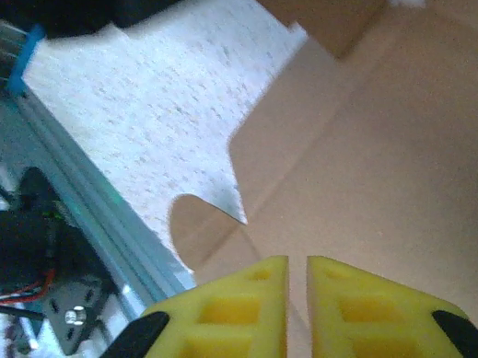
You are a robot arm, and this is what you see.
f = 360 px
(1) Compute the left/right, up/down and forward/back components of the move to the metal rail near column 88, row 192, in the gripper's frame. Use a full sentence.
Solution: In the end effector's own frame, reaching the metal rail near column 88, row 192 takes a move of 18.7 centimeters to the left, 11.3 centimeters down and 20.1 centimeters forward.
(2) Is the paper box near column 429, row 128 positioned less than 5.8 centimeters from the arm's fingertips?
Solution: No.
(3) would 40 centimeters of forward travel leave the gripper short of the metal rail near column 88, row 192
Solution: No.
